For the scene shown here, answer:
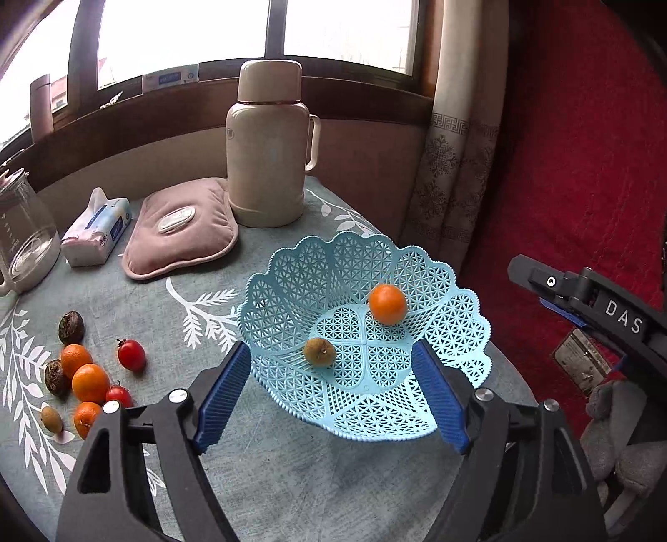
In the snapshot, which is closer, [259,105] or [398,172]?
[259,105]

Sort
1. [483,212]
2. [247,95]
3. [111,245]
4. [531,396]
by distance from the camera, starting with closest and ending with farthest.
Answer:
[531,396], [247,95], [111,245], [483,212]

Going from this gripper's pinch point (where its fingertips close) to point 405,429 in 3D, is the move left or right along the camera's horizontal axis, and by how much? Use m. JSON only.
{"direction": "right", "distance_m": 0.051}

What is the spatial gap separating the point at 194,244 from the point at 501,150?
98.3 cm

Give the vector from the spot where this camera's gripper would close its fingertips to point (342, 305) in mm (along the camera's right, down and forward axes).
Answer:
(12, -3, 144)

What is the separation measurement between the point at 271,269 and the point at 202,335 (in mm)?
95

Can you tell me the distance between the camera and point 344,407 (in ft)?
0.596

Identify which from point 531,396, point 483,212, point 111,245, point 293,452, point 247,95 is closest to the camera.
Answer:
point 293,452

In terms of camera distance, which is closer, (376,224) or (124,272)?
(124,272)

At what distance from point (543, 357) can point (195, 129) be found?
51.08 inches

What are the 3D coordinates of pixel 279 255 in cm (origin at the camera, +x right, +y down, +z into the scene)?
(-4.9, -1.9, 24.2)

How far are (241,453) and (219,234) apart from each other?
0.247 meters

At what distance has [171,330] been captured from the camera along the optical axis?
221mm

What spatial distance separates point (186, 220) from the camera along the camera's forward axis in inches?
11.66

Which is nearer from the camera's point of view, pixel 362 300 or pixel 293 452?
pixel 293 452

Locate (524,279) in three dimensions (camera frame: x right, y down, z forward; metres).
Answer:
(0.122, 0.003, 0.129)

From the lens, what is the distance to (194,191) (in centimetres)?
34.1

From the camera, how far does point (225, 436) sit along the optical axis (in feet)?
0.523

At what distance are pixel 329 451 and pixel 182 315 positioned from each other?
19.3cm

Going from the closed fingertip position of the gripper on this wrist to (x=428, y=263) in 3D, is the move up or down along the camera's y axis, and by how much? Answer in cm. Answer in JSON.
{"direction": "up", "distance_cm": 4.8}

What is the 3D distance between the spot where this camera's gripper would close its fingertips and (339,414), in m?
0.079

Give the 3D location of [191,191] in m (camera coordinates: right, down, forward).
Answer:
(-0.217, -0.131, 0.343)

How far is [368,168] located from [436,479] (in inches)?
30.89

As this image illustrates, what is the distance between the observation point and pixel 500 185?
29.47 inches

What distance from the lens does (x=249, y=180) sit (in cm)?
32.9

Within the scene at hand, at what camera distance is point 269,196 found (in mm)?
349

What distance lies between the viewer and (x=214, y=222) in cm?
30.2
